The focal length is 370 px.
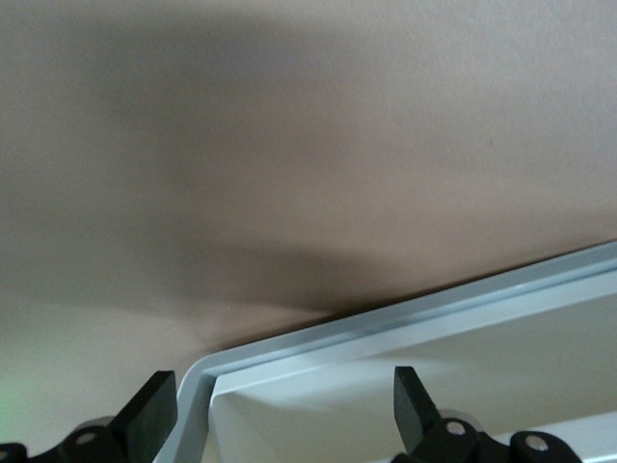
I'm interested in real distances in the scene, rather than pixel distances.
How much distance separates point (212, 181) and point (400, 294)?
0.109 m

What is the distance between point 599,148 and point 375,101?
94 mm

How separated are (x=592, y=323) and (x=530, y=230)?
47mm

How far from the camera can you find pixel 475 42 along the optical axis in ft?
0.431

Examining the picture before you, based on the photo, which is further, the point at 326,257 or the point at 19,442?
the point at 19,442

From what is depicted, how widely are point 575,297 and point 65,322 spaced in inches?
10.42

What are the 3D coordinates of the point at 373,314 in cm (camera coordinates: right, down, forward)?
(3.1, 3.9, 18.6)

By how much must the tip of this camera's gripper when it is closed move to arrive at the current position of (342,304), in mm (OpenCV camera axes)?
(27, -26, 34)

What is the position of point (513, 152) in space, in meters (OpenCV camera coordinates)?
(0.083, -0.034, 0.153)

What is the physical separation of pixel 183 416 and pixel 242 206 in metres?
0.103

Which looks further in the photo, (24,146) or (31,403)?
(31,403)

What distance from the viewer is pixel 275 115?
147 mm

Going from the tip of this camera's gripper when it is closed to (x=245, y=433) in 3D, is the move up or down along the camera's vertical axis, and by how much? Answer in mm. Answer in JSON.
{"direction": "down", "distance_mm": 40}

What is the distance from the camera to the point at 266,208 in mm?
170

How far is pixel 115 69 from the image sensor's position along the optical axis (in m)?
0.139

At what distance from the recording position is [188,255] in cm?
18.6

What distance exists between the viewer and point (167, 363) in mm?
234

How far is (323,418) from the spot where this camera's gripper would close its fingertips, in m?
0.043

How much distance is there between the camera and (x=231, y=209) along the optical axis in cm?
17.1

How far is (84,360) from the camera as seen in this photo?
23.5 cm

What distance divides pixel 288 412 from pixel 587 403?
0.140 m

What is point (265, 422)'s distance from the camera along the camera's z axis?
192 mm

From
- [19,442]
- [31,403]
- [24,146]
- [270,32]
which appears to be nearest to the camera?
[270,32]

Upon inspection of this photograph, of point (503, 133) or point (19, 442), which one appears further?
point (19, 442)

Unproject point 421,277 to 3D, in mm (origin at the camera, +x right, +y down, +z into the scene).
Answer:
(56, 21, 188)

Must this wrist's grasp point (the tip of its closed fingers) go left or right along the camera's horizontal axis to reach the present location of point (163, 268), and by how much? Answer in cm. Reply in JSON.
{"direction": "left", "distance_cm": 6.6}

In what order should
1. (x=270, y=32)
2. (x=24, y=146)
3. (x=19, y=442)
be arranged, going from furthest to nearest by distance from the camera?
(x=19, y=442), (x=24, y=146), (x=270, y=32)
